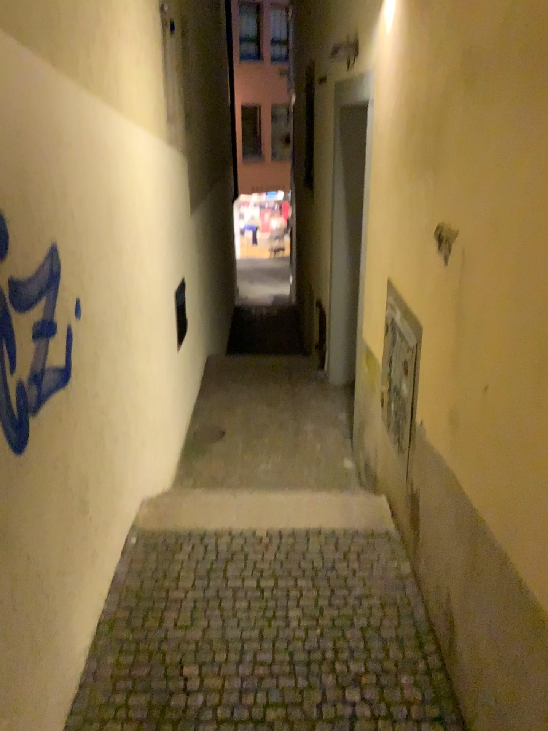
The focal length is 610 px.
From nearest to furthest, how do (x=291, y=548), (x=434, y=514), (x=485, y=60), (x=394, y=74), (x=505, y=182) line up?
1. (x=505, y=182)
2. (x=485, y=60)
3. (x=434, y=514)
4. (x=291, y=548)
5. (x=394, y=74)

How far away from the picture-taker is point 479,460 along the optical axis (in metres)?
1.86

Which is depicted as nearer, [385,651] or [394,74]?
[385,651]

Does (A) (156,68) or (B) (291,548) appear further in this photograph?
(A) (156,68)

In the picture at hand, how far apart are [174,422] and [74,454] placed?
241cm

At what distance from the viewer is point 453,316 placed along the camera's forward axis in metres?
2.12

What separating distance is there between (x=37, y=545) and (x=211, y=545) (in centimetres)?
130

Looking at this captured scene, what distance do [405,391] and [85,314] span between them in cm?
149

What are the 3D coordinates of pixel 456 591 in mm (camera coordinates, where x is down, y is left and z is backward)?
(813, -640, -2117)

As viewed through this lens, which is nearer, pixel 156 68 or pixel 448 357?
pixel 448 357

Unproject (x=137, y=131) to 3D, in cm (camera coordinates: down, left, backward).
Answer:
(-126, 76, -340)

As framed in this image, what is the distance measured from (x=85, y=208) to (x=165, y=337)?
6.18ft

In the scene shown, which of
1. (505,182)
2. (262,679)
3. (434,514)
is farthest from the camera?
(434,514)

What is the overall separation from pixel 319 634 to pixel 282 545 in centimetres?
64

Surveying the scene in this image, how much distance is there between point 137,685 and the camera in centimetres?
218

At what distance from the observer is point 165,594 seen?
260 centimetres

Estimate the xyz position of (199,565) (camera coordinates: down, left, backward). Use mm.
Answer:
(961, 338, -2814)

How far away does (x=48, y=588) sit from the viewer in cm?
190

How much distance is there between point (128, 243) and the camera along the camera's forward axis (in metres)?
3.11

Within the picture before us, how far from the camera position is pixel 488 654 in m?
1.80

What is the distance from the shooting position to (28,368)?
1733 millimetres

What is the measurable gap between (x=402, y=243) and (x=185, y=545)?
1818 mm

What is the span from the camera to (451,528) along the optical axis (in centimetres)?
218
